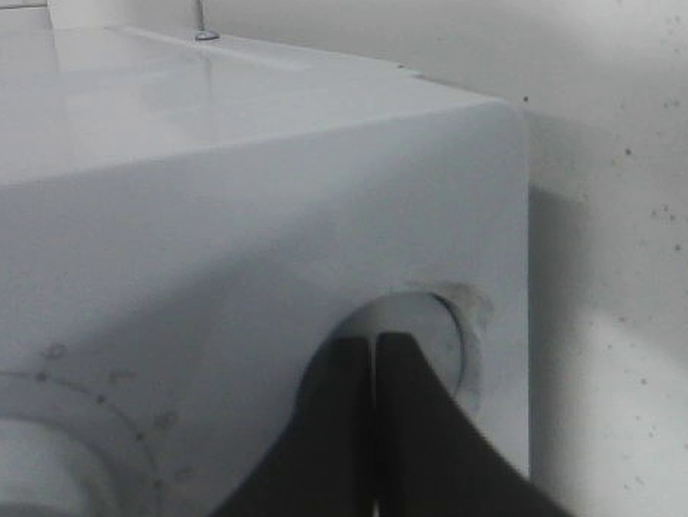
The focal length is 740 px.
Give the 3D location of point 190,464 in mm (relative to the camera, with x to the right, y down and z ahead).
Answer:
(-22, 29, 109)

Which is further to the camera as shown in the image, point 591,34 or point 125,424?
point 591,34

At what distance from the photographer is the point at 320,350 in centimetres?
11.4

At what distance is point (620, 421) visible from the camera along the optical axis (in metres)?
0.140

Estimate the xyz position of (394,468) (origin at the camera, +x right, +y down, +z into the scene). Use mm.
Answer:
(6, 25, 91)

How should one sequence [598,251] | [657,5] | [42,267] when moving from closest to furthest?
1. [42,267]
2. [657,5]
3. [598,251]

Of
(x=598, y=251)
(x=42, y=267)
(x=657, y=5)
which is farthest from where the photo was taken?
(x=598, y=251)

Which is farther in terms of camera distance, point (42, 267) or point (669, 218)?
point (669, 218)

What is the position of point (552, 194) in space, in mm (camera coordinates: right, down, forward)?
(40, -12, 143)

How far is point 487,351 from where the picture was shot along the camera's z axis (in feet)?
0.428

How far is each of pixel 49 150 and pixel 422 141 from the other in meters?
0.054

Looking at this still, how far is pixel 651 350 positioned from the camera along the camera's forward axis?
129mm

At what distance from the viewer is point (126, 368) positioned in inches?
3.95

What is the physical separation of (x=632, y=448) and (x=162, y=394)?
8.6 centimetres

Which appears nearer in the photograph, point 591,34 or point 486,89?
point 591,34

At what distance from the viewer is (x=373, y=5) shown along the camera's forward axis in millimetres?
189

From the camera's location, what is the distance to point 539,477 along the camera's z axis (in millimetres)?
166

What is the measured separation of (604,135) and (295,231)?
5.9cm

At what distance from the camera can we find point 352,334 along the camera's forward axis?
116 millimetres

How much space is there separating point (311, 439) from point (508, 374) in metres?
0.057

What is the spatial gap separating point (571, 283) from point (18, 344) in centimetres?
9.8

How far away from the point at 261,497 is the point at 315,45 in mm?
173

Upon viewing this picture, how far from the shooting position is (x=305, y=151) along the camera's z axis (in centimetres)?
10.4
